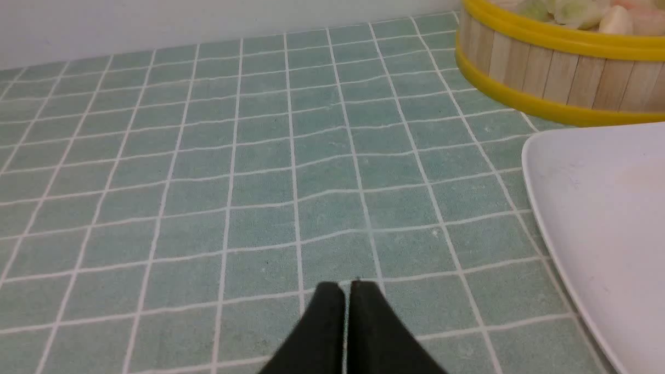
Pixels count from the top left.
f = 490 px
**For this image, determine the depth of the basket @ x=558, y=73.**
approx. 36.9 cm

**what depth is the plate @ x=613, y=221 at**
approx. 29.8 cm

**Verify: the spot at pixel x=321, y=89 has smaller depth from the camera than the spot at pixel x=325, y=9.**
yes

